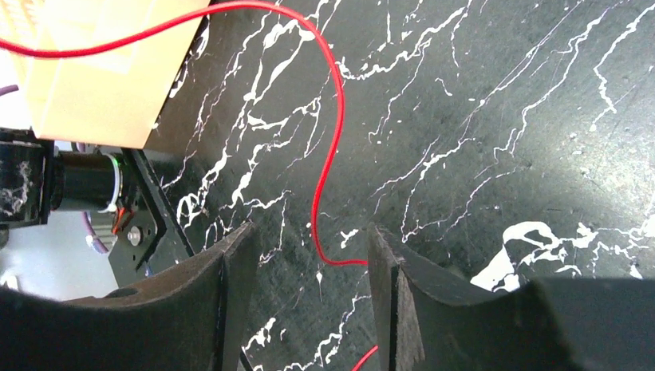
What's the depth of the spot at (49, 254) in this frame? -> about 20.4 inches
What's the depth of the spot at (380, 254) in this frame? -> about 4.1 inches
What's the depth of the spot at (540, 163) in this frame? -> about 6.2 inches
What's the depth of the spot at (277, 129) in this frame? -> about 10.0 inches
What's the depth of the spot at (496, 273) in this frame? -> about 6.5 inches
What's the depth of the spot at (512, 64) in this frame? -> about 6.5 inches
